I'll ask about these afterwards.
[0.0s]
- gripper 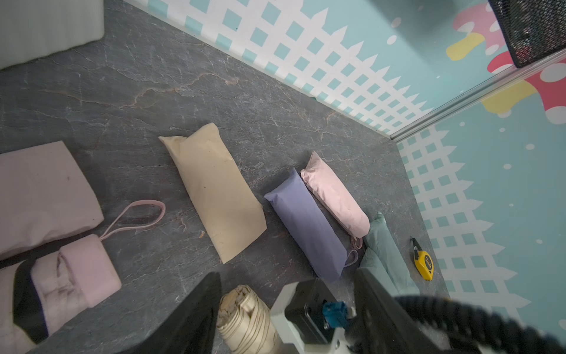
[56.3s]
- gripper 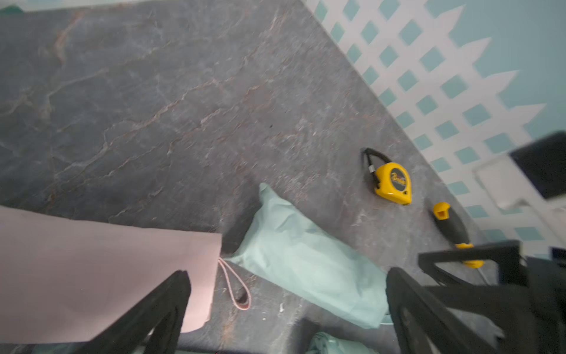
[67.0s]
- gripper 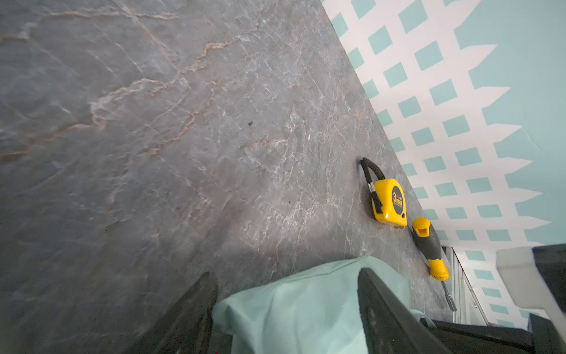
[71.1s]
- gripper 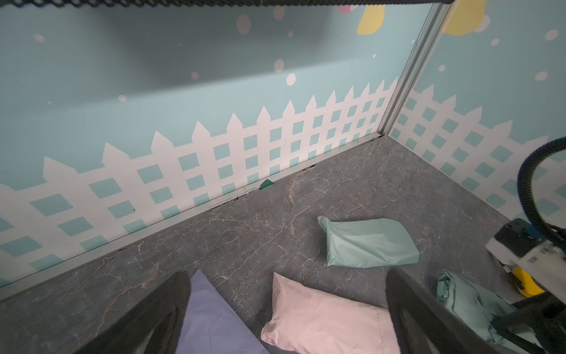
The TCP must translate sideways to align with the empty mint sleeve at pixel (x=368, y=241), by 5.7 inches to the right.
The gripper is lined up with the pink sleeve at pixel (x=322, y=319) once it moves 1.9 inches to the right and 7.3 inches down.
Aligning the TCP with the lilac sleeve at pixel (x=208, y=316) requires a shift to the left.
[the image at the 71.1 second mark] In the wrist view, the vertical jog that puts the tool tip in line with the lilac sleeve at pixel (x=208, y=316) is 7.1 inches down.
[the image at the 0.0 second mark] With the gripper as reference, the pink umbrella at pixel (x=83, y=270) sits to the left.
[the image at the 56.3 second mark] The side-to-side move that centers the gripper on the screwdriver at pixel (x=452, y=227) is 10.8 inches to the right.
